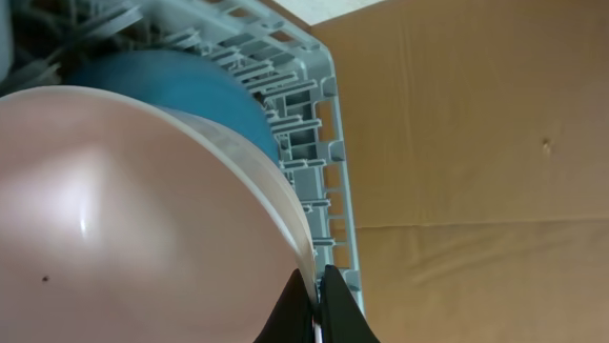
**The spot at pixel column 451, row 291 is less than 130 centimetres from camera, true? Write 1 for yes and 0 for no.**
1

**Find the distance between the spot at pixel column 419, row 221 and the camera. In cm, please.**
59.3 centimetres

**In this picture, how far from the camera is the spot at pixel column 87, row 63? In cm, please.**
24.6 centimetres

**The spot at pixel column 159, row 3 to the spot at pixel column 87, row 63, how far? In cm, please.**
9.2 centimetres

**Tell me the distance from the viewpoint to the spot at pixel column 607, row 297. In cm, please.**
46.6 centimetres

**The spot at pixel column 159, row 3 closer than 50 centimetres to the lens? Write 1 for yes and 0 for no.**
1

